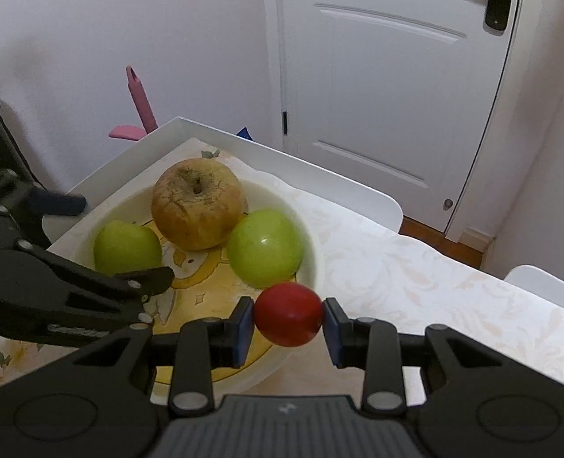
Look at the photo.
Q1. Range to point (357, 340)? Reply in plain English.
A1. Estimated at 9.9 centimetres.

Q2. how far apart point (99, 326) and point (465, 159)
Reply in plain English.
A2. 112.6 centimetres or so.

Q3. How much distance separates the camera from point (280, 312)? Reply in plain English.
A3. I'd say 12.9 centimetres.

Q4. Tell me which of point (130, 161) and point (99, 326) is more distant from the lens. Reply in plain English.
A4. I'd go with point (130, 161).

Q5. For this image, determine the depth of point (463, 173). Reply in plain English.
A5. Point (463, 173) sits about 101.0 centimetres away.

